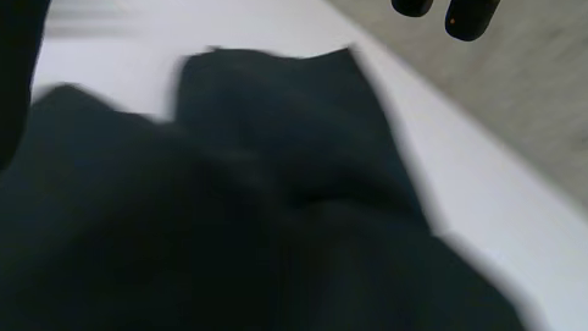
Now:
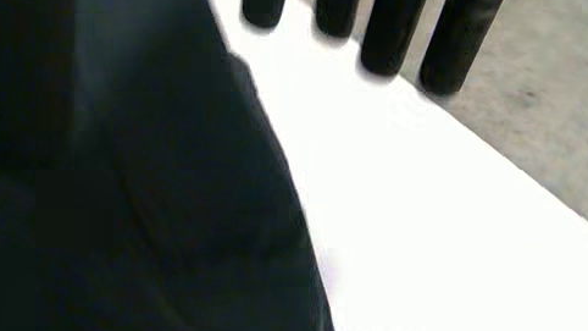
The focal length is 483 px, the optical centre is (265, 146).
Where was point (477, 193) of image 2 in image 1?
[538, 228]
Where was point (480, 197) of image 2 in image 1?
[540, 232]
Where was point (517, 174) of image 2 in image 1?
[575, 212]
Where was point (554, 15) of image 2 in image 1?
out of view
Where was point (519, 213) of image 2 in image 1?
[578, 250]
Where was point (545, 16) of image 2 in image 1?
out of view
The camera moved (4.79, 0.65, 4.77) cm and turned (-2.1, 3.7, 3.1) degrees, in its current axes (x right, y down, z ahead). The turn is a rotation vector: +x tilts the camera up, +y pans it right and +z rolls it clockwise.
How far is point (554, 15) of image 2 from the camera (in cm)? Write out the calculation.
Same point in image 1: out of view, so can't triangulate
Depth by eye ≈ 52.9 cm
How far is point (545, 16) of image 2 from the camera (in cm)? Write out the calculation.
Same point in image 1: out of view, so can't triangulate
Depth by eye ≈ 53.4 cm
